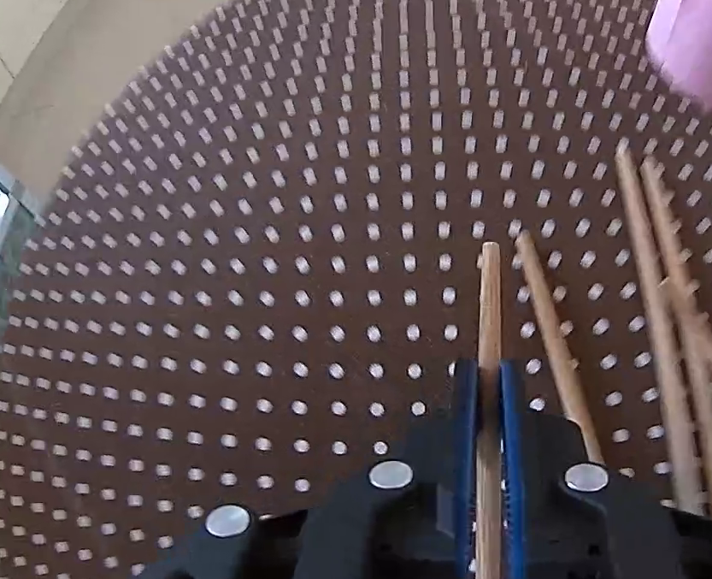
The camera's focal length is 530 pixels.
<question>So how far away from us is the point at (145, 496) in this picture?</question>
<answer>Approximately 6.3 inches</answer>
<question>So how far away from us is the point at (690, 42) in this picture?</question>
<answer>Approximately 6.5 inches</answer>
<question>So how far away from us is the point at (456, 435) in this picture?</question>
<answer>Approximately 3.7 inches</answer>
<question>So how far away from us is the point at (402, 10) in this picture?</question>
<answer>Approximately 8.8 inches</answer>
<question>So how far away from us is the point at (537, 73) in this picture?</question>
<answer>Approximately 7.8 inches</answer>
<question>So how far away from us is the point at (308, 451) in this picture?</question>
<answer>Approximately 6.2 inches</answer>
